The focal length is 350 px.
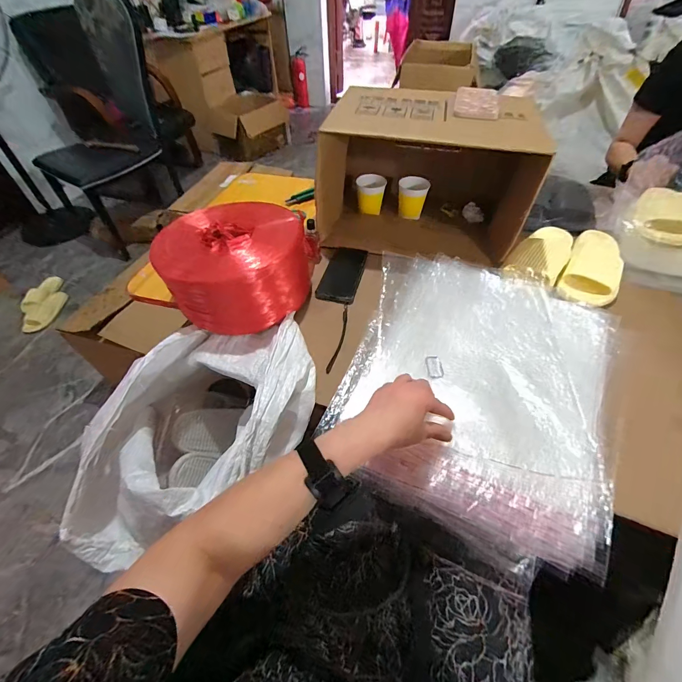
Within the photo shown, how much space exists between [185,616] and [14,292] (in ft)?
6.394

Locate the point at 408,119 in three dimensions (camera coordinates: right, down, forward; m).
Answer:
(0.130, -0.425, 0.664)

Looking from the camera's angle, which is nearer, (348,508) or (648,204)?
(348,508)

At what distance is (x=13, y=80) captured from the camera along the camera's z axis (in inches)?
63.96

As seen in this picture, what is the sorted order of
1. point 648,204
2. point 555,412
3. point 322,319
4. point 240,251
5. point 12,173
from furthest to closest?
point 12,173
point 648,204
point 322,319
point 240,251
point 555,412

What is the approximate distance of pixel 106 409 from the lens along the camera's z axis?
563mm

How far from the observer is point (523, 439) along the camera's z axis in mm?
469

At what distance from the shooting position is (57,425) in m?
1.184

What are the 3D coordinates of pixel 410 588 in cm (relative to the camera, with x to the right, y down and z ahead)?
(9.8, 35.0, 48.9)

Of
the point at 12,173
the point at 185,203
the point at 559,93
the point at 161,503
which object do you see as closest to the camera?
the point at 161,503

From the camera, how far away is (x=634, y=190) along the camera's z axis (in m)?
0.916

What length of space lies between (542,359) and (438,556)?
33.7 cm

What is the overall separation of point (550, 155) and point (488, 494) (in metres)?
0.559

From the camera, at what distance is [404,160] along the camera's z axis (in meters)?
0.879

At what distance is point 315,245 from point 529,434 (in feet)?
1.744

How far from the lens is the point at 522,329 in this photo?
58.5cm

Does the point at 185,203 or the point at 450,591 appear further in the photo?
the point at 185,203

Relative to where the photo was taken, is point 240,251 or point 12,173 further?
point 12,173

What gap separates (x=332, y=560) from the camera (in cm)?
49.3

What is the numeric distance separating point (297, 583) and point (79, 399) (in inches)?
47.69

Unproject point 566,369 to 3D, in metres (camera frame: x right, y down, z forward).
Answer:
(0.345, 0.044, 0.531)

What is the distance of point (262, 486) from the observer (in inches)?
13.97

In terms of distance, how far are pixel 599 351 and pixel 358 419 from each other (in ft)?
1.431
